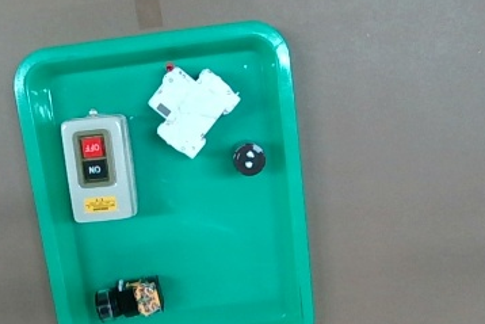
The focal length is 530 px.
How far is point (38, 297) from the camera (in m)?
0.57
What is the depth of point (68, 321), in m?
0.54
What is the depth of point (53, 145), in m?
0.52
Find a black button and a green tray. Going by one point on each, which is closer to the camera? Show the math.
Black button: pixel (95, 170), depth ≈ 48.9 cm
Green tray: pixel (221, 235), depth ≈ 55.4 cm
Depths: 48.9 < 55.4
Closer: black button
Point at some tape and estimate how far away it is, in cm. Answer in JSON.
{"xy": [149, 14], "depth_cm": 51.2}
